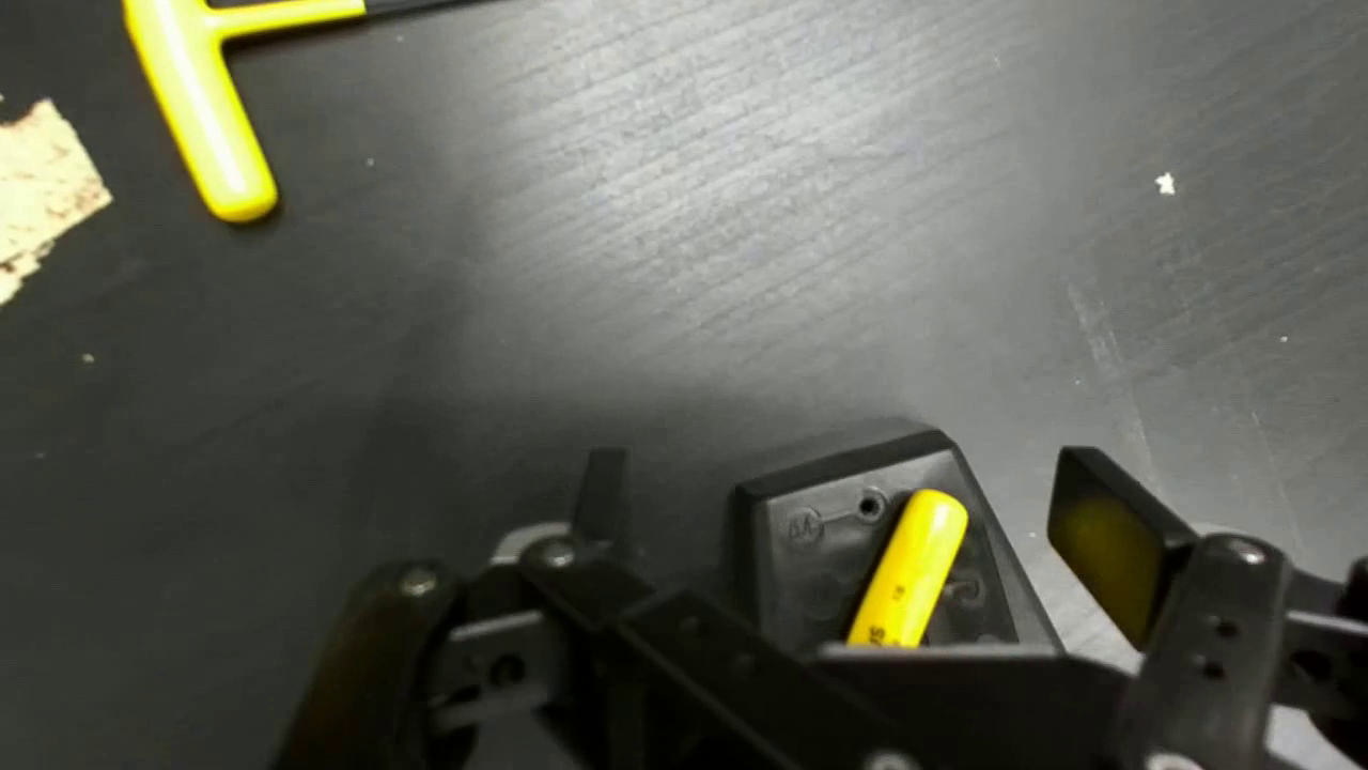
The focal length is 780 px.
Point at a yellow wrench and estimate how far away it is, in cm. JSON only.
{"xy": [911, 566], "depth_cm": 17.5}
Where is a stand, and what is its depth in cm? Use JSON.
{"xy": [795, 566], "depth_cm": 18.4}
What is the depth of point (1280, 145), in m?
0.216
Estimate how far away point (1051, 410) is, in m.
0.210
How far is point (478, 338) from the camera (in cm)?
18.5
